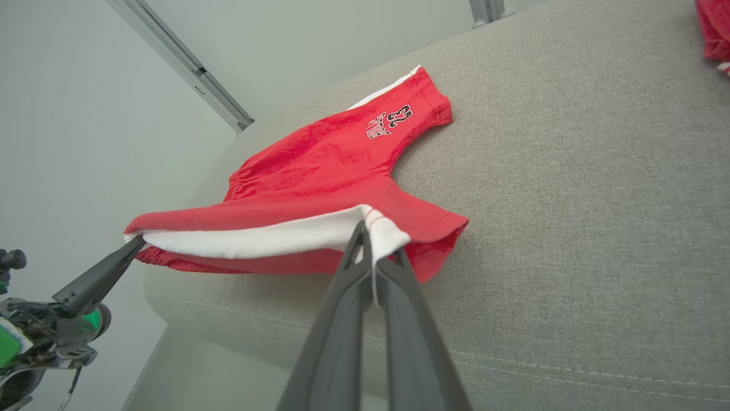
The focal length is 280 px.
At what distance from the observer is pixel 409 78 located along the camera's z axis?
0.375 meters

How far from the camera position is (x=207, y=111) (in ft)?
3.500

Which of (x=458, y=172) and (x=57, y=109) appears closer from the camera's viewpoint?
(x=458, y=172)

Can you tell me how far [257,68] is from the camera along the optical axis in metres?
1.040

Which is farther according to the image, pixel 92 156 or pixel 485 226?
pixel 92 156

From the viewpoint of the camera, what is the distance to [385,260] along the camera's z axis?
0.271 ft

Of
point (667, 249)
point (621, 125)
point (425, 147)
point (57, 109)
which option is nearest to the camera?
point (667, 249)

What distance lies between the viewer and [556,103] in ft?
0.826

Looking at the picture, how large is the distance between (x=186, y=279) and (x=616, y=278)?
0.513 metres

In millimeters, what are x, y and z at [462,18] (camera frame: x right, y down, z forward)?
(254, -492, 739)

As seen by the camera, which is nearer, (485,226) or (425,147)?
(485,226)

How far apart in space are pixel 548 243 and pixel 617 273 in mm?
41

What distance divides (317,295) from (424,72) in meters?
0.301

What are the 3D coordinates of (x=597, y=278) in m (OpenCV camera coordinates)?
(0.145, 0.046, 0.174)

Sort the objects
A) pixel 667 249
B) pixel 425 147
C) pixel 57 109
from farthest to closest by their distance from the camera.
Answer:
pixel 57 109 > pixel 425 147 > pixel 667 249

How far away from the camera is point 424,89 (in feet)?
1.136

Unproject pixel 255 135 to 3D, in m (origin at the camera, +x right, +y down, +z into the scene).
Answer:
(-0.247, -0.156, 0.634)

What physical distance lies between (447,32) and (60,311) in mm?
926

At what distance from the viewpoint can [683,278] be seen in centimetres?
15.3

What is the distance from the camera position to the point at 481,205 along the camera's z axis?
0.235 m

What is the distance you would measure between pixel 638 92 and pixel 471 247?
18.4cm

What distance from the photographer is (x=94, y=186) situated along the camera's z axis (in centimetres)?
74.2

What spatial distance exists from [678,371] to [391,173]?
0.248 metres
